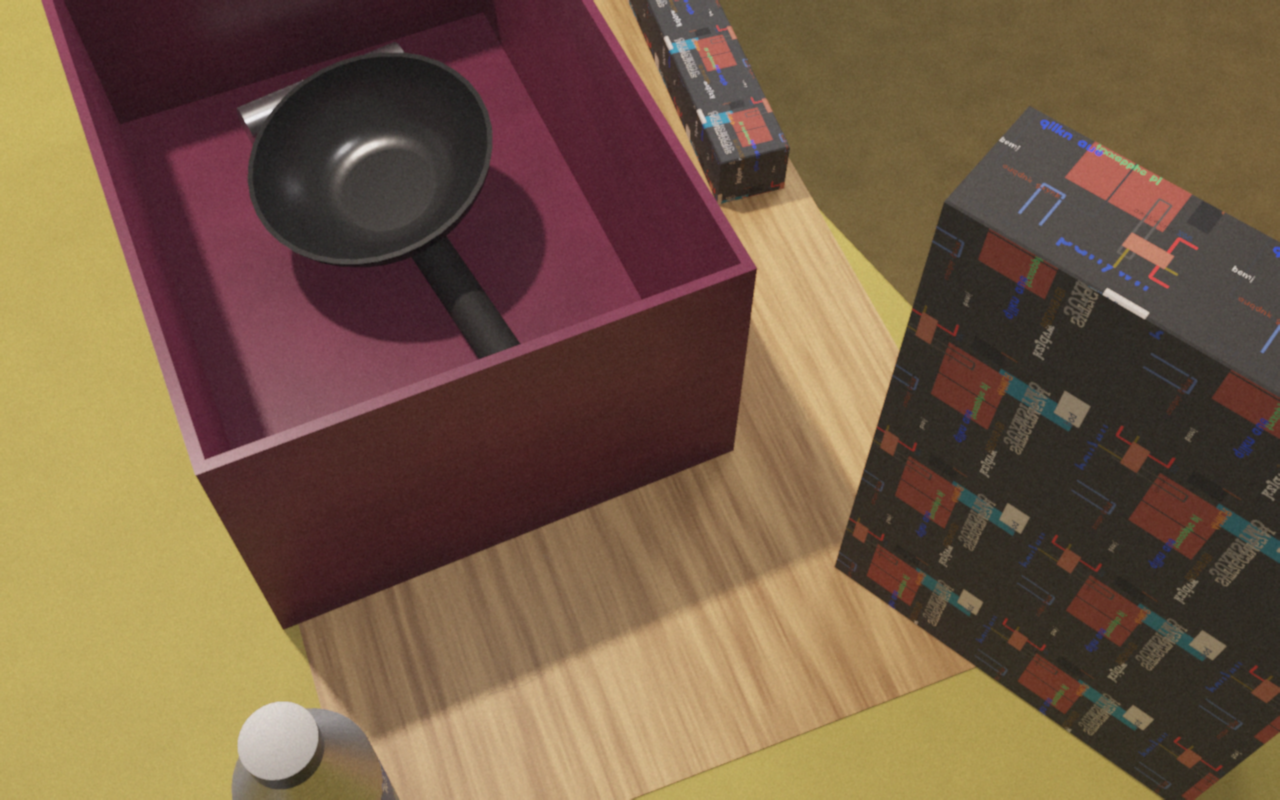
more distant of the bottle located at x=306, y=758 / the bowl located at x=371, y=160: the bowl
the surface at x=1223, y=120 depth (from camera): 208.9 centimetres
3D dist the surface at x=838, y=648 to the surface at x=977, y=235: 30.0 centimetres
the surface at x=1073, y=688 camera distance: 66.1 centimetres
